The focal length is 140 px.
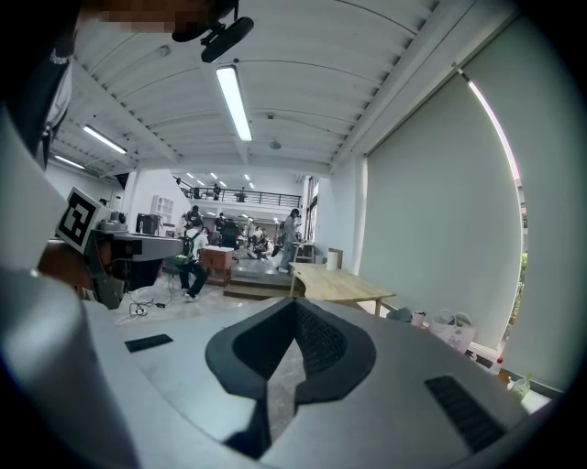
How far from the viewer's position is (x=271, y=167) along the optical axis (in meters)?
2.909

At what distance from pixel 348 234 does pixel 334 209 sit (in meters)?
0.873

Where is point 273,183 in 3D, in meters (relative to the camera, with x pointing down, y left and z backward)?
(-1.590, 0.705, -4.608)

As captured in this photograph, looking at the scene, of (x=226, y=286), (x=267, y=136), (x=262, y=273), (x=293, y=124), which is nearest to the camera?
(x=293, y=124)

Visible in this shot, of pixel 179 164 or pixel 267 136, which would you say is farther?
pixel 179 164

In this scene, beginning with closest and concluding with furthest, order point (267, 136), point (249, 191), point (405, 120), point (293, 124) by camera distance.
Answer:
point (405, 120), point (293, 124), point (267, 136), point (249, 191)

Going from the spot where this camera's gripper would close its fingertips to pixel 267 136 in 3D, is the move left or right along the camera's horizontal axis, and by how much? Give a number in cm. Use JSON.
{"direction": "left", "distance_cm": 47.3}

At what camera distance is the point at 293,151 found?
2.657m

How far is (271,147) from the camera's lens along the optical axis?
6.446ft

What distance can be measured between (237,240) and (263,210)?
1.372 metres

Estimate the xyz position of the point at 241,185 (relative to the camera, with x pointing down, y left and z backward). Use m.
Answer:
(-1.550, 1.830, -4.552)

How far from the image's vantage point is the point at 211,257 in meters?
2.551

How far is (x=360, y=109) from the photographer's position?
4.652ft

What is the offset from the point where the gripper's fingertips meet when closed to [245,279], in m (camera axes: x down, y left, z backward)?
(0.960, 0.988, -2.548)

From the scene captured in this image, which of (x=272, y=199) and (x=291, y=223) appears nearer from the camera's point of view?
(x=291, y=223)

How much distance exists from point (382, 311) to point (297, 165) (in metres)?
3.044

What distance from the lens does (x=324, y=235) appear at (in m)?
3.372

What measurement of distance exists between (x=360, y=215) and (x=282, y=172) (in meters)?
2.021

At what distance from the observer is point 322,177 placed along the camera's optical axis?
10.305 feet

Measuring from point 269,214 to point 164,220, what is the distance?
442.2 centimetres

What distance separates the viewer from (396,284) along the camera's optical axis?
1.217 meters

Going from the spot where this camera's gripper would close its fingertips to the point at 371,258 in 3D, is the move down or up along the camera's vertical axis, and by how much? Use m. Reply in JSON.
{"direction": "down", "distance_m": 0.333}

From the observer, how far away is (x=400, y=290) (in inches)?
45.21

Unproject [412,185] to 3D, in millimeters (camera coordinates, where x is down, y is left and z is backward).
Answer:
(-443, -1171, -1110)

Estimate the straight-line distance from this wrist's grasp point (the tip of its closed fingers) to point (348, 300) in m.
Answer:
1.013

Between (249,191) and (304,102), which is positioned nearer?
(304,102)

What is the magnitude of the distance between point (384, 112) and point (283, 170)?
7.310ft
